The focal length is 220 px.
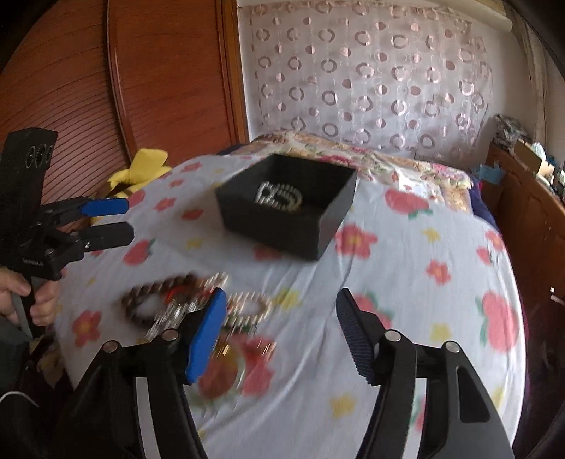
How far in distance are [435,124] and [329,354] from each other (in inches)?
81.72

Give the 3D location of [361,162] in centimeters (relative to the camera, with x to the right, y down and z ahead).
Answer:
(43.0, -41.2, 107.3)

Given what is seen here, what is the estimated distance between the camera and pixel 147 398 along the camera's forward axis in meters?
0.11

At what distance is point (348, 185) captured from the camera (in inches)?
9.04

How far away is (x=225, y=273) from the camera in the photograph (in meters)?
0.22

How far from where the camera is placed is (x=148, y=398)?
0.11 m

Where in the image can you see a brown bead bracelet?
[154,289]

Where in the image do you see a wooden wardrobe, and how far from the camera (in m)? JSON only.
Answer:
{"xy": [124, 88], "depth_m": 0.535}

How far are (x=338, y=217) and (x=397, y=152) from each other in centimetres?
194.2

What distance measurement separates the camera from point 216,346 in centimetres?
15.6

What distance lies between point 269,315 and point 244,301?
0.03 m

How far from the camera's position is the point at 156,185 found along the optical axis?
398mm

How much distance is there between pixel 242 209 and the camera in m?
0.22

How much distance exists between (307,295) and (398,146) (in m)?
2.02

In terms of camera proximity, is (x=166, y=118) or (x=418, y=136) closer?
(x=166, y=118)

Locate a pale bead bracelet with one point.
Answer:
(281, 198)

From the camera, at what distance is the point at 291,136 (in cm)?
128.3

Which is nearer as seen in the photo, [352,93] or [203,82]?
[203,82]

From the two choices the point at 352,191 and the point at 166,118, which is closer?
the point at 352,191

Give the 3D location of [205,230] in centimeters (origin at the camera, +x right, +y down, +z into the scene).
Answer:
(-9.9, -1.1, 27.1)
